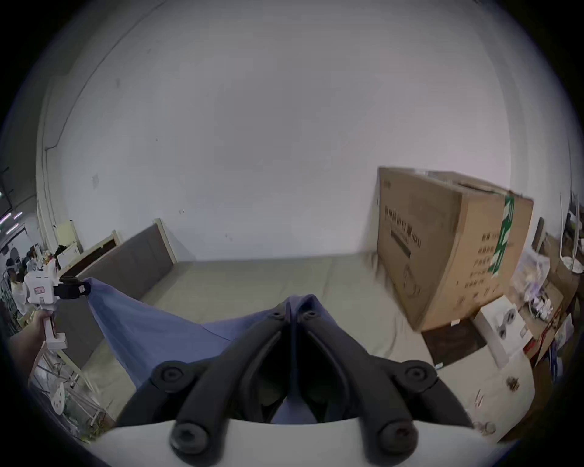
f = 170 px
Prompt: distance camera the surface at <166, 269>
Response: Approximately 42.7 inches.

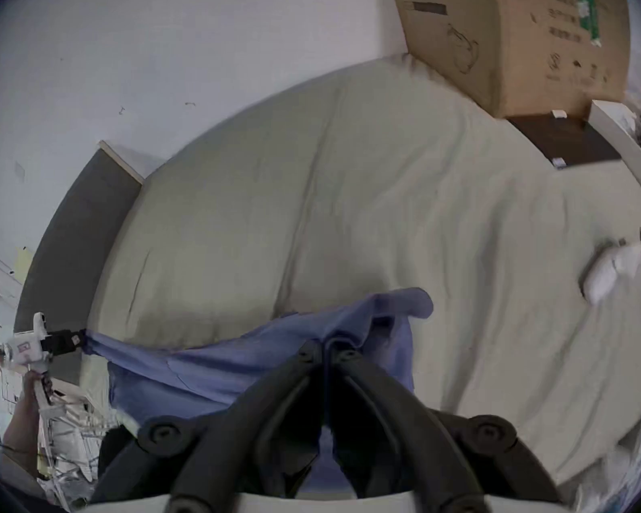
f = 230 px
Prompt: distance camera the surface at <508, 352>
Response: Approximately 6.7 inches.

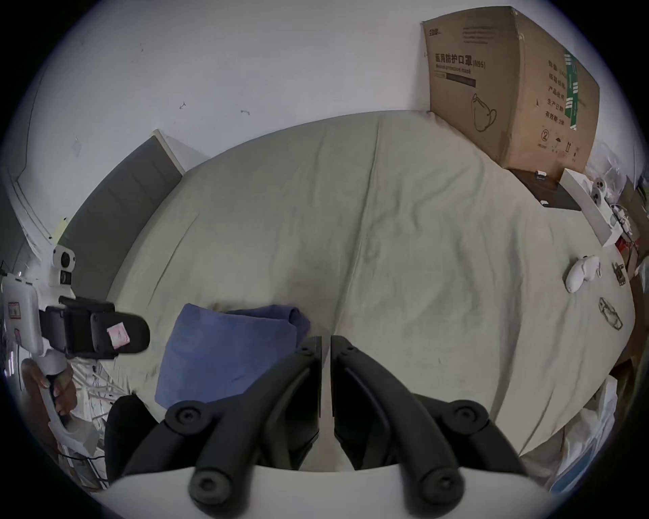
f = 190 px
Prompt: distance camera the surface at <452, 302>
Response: Approximately 8.2 inches.

